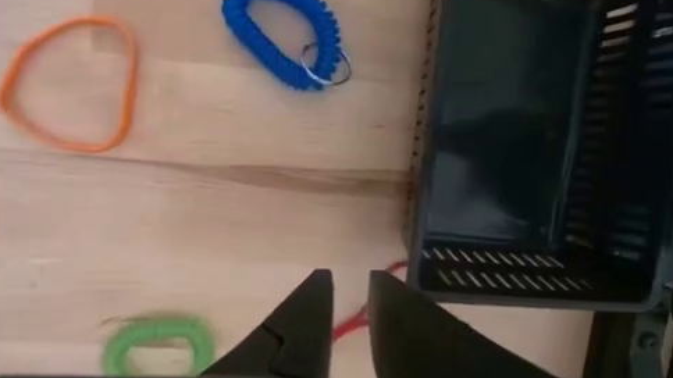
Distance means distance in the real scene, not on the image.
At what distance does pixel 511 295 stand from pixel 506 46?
0.12 metres

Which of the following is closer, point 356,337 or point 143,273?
point 143,273

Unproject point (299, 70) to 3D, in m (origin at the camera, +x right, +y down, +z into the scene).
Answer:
(-0.017, -0.053, 0.206)

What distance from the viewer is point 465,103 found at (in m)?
0.23

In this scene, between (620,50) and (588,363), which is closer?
(620,50)

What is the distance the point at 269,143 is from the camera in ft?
0.70

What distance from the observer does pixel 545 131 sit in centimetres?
23.6

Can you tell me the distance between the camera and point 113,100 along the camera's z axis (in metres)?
0.20

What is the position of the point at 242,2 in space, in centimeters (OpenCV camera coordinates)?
(-4.1, -8.1, 19.9)

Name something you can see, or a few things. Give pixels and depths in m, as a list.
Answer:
- green coil (157, 343): 0.214 m
- blue coil (284, 27): 0.210 m

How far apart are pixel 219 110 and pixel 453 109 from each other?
11.3 centimetres

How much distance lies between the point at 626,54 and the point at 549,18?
0.126 feet

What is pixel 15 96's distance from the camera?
0.19 meters

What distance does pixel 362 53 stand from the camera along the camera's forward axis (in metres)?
0.22

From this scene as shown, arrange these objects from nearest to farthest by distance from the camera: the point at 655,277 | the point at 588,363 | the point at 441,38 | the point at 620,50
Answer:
the point at 441,38 → the point at 655,277 → the point at 620,50 → the point at 588,363

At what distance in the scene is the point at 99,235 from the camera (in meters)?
0.21

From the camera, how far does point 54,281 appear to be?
20.5cm

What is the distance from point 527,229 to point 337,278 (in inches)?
4.09
